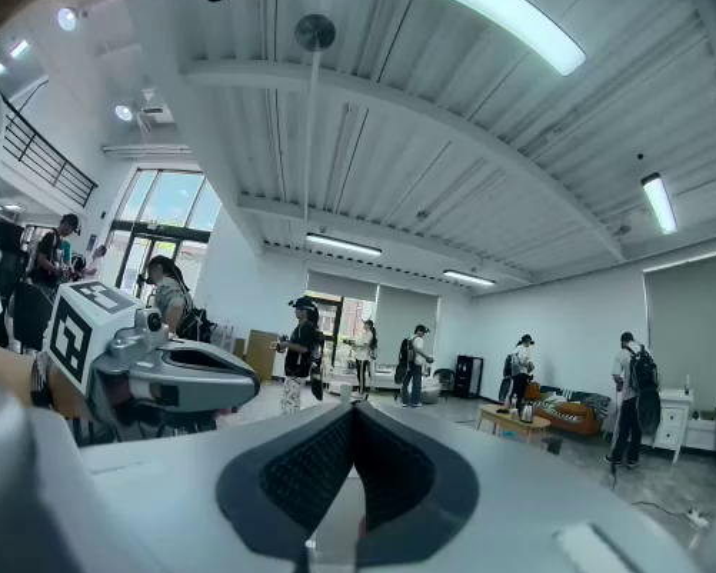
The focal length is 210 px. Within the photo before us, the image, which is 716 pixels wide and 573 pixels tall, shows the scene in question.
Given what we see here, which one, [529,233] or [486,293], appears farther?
[486,293]

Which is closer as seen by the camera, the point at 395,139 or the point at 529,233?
the point at 395,139

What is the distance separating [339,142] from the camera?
1835 mm

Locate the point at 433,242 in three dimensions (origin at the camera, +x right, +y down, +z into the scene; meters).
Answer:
(1.234, -0.732, 3.386)

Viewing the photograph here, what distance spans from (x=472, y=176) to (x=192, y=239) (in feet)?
19.569

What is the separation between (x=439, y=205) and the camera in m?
2.520

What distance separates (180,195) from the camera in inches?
187.74

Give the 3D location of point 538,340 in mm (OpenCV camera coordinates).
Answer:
(3681, 1068, 3558)

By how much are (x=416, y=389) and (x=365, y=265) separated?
3.021 meters

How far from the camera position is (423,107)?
125.4cm

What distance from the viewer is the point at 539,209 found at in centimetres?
208.3

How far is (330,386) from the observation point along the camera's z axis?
412.6cm

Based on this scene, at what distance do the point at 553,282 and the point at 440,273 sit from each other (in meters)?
2.500

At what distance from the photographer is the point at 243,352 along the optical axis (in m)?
4.184

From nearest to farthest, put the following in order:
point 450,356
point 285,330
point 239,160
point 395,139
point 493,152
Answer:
point 493,152 → point 395,139 → point 239,160 → point 285,330 → point 450,356

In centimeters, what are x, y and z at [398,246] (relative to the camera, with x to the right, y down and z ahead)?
(75.1, -75.8, 398.8)

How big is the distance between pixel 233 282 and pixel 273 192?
2.649 meters

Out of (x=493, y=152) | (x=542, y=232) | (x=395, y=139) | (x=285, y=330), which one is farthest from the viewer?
(x=285, y=330)

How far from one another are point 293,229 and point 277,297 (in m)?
1.640

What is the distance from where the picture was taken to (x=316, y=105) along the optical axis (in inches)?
57.14

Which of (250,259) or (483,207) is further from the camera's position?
(250,259)

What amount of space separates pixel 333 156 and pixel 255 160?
934 millimetres

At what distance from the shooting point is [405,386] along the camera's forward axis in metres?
3.838
